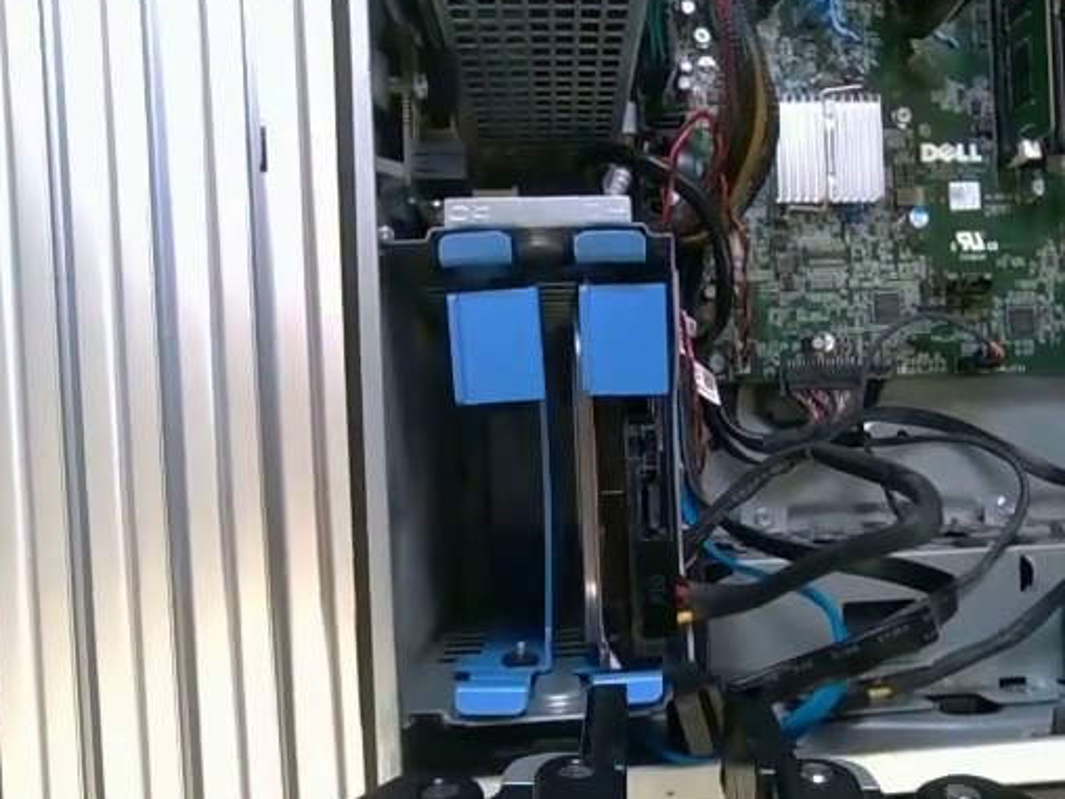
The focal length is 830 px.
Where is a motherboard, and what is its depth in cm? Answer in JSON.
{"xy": [1042, 158], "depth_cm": 33.0}
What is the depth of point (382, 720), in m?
0.18
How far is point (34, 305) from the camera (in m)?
0.34
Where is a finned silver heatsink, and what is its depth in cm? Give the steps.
Pixel: (829, 154)
Endpoints: (831, 93), (831, 204)
Apparent span = 204 - 93 = 111 px
Actual span: about 4.4 cm
Depth = focal length * actual span / apparent span = 830 * 4.4 / 111 = 32.9 cm
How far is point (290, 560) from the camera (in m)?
0.35
